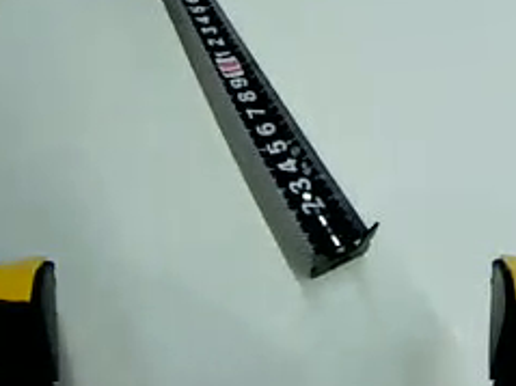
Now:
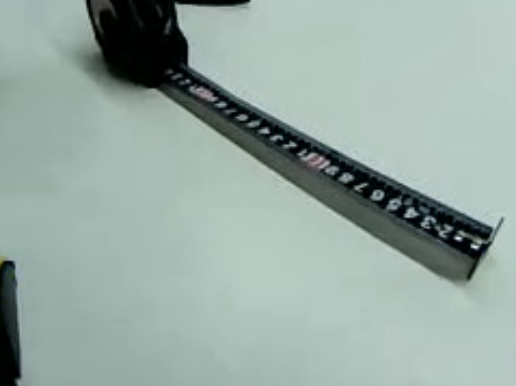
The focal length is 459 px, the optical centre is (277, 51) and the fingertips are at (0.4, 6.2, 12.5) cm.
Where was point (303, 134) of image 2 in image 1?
[236, 34]
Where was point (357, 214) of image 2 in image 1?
[238, 145]
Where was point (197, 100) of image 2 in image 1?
out of view
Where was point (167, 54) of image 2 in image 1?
out of view
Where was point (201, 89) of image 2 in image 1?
out of view
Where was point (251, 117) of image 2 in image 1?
[201, 1]
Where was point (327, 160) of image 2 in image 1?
[242, 70]
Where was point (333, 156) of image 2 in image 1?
[251, 67]
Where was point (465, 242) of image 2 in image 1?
[327, 230]
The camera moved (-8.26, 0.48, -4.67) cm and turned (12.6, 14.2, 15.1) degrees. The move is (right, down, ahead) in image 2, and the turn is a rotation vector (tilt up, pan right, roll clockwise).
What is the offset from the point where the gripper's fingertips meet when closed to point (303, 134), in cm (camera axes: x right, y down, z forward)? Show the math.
Match in image 1: (236, 34)
Lens distortion: small
Without the rotation = (236, 34) rotated by (-12.6, -14.2, -15.1) degrees = (126, 165)
Parallax in x = 126 − 303 = -177 px
Pixels from centre = 126 − 277 = -151 px
Depth = (focal length × move right − pixels from centre × move ahead) ÷ parallax = (459 × (-8.26) − (-151) × (-4.67)) ÷ (-177) = (-3791.34 − 705.17) ÷ (-177) = -4496.51 ÷ (-177) = 25.4 cm
Right of the camera = (x − centre x) × depth ÷ focal length = (303 − 277) × 25.4 ÷ 459 = 1.4 cm
Down from the camera = (y − centre y) × depth ÷ focal length = (134 − 51) × 25.4 ÷ 459 = 4.6 cm
From the fingertips = (right, down, depth) − fingertips = (1.4, 4.6, 25.4) − (0.4, 6.2, 12.5) = (1.0, -1.6, 12.9) cm
Between the fingers? no
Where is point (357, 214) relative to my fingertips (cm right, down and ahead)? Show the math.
Match in image 1: (238, 145)
Lens distortion: small
Without the rotation = (238, 145) rotated by (-12.6, -14.2, -15.1) degrees = (156, 288)
Parallax in x = 156 − 357 = -201 px
Pixels from centre = 156 − 277 = -121 px
Depth = (focal length × move right − pixels from centre × move ahead) ÷ parallax = (459 × (-8.26) − (-121) × (-4.67)) ÷ (-201) = (-3791.34 − 565.07) ÷ (-201) = -4356.41 ÷ (-201) = 21.7 cm
Right of the camera ≈ 4.0 cm
Down from the camera ≈ 8.2 cm
From the fingertips = (right, down, depth) − fingertips = (4.0, 8.2, 21.7) − (0.4, 6.2, 12.5) = (3.6, 2.0, 9.2) cm
Between the fingers? no
